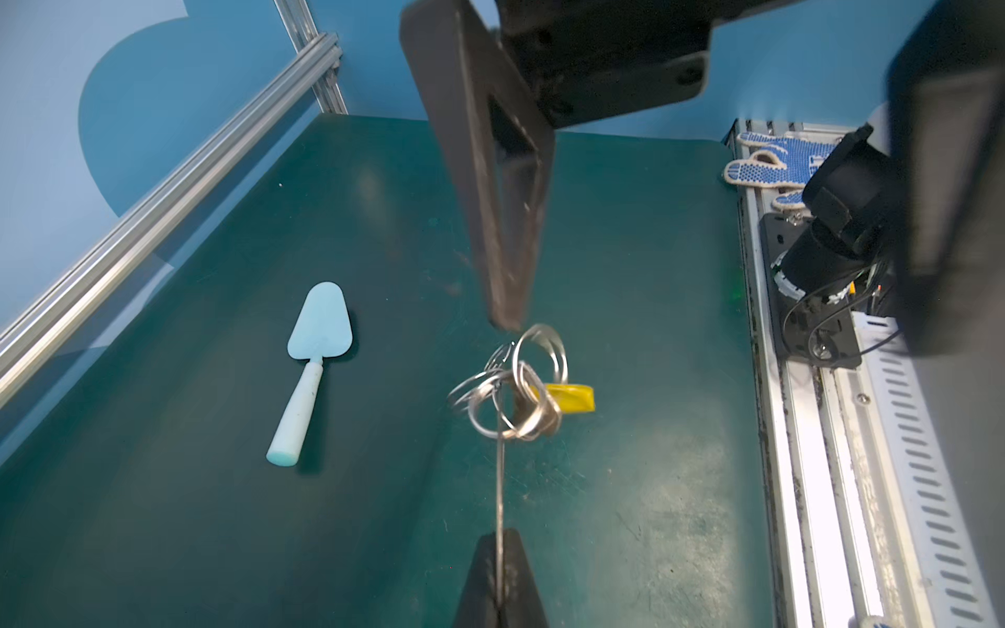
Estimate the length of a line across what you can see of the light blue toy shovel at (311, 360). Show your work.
True span ≈ 18.2 cm
Opposite edges: (270, 461), (341, 291)
Span in pixels = √((341 − 270)² + (461 − 291)²) = 184 px
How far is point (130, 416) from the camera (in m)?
0.374
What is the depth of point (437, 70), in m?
0.090
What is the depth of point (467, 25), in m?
0.086
